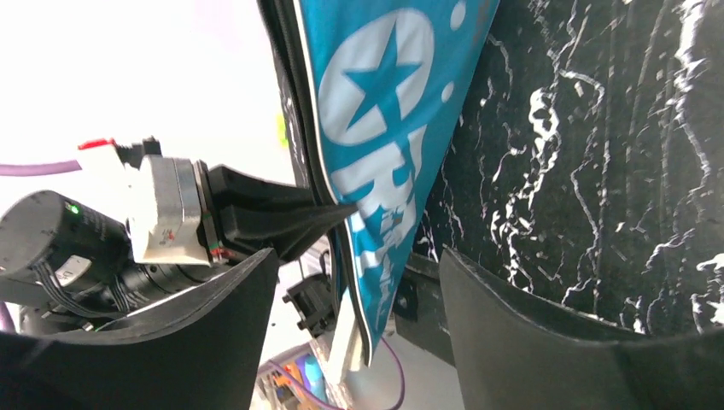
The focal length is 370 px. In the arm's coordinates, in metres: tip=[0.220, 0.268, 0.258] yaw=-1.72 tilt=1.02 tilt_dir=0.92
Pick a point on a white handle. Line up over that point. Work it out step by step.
White handle: pixel (341, 339)
Spot straight below the gripper: (625, 157)
Offset right in the image ≈ -0.209 m
Offset up in the image ≈ -0.276 m
Image right, in the arm's axes = (cos(yaw), sin(yaw)) = (cos(-1.72), sin(-1.72)) = (-0.149, -0.989)
Image up, in the arm's axes = (-sin(yaw), cos(yaw)) = (0.989, -0.149)
Move = offset right × image right + offset up × image up = -0.209 × (-0.149, -0.989) + (-0.276) × (0.989, -0.149) = (-0.242, 0.248) m
Goal = tip + move = (0.220, 0.268) + (-0.242, 0.248) = (-0.022, 0.516) m
Length of the move = √((-0.242)² + 0.248²) = 0.347 m
Lined up before the move (within 0.02 m)? 0.347 ≥ 0.02, so no
